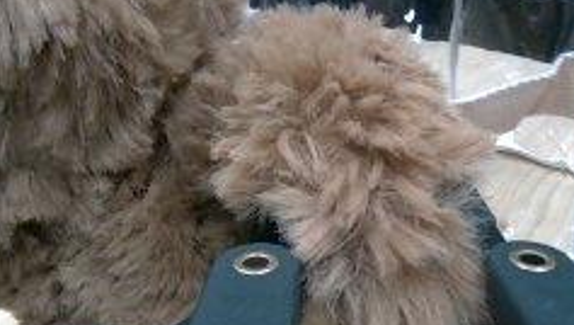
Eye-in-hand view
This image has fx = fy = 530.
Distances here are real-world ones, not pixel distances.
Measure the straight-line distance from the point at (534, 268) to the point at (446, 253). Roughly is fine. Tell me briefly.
Around 13 mm.

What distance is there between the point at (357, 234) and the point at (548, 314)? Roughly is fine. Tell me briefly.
I get 30 mm.

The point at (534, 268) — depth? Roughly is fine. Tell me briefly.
Estimated at 74 mm.

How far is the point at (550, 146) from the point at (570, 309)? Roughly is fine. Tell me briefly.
I'd say 435 mm.

